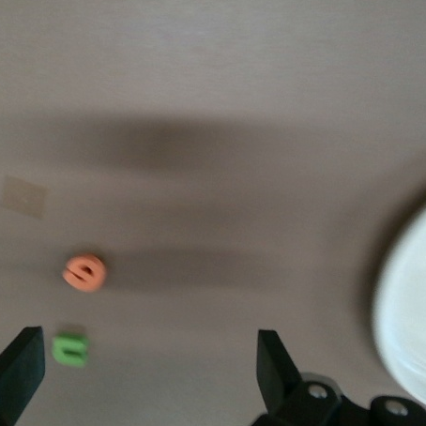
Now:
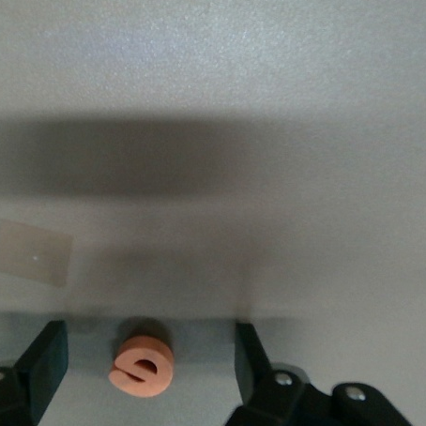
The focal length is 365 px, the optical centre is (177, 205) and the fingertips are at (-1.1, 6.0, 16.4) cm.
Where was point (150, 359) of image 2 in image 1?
[89, 266]
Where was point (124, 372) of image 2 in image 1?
[72, 273]
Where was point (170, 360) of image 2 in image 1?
[102, 269]
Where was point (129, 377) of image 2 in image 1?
[75, 276]
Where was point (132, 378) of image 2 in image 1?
[77, 277]
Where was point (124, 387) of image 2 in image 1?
[71, 282]
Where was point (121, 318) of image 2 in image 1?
[75, 242]
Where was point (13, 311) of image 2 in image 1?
[10, 232]
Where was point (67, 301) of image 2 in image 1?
[42, 228]
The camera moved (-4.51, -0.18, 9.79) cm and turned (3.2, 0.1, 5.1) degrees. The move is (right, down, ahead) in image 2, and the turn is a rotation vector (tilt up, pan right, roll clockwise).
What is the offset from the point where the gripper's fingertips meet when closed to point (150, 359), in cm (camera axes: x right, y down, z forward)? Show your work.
Same point in image 1: (89, 266)
Lens distortion: small
With the camera's turn undone = (89, 266) rotated by (-3.2, -0.1, -5.1) degrees = (94, 295)
Parallax in y = 295 - 359 = -64 px
Pixels from centre = 295 - 205 = 90 px
Depth = (focal length · move down - pixels from centre · move ahead) / parallax = (365 · (-0.18) - 90 · 9.79) / (-64) = (-65.7 - 881.1) / (-64) = -946.8 / (-64) = 14.8 cm
Right of the camera = (x - centre x) · depth / focal length = (150 - 177) · 14.8 / 365 = -1.1 cm
Down from the camera = (y - centre y) · depth / focal length = (359 - 205) · 14.8 / 365 = 6.2 cm
Offset = (right, down, depth) - fingertips = (-1.1, 6.2, 14.8) - (-1.1, 6.0, 16.4) = (0.0, 0.2, -1.6) cm
Is that point where the fingertips would close? yes
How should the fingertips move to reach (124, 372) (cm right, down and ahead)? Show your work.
Same point in image 1: (72, 273)
Lens distortion: small
With the camera's turn undone = (72, 273) rotated by (-3.2, -0.1, -5.1) degrees = (77, 304)
Parallax in y = 304 - 372 = -68 px
Pixels from centre = 304 - 205 = 99 px
Depth = (focal length · move down - pixels from centre · move ahead) / parallax = (365 · (-0.18) - 99 · 9.79) / (-68) = (-65.7 - 969.21) / (-68) = -1034.91 / (-68) = 15.2 cm
Right of the camera = (x - centre x) · depth / focal length = (124 - 177) · 15.2 / 365 = -2.2 cm
Down from the camera = (y - centre y) · depth / focal length = (372 - 205) · 15.2 / 365 = 7.0 cm
Offset = (right, down, depth) - fingertips = (-2.2, 7.0, 15.2) - (-1.1, 6.0, 16.4) = (-1.1, 1.0, -1.2) cm
Is that point where the fingertips would close? yes
